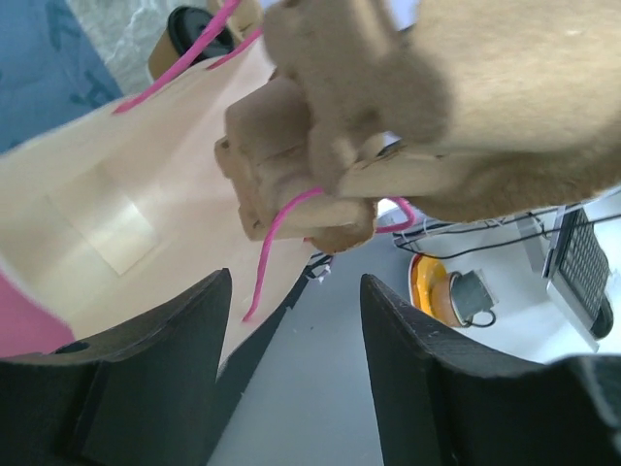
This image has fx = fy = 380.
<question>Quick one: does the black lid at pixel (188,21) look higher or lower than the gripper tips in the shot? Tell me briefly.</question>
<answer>In the shot, the black lid at pixel (188,21) appears higher than the gripper tips.</answer>
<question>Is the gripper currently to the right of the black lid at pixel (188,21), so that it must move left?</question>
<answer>Yes.</answer>
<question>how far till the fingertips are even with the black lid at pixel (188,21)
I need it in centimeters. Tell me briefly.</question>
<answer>Close to 38.8 cm.</answer>
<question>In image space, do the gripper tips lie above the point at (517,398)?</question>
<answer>Yes.</answer>
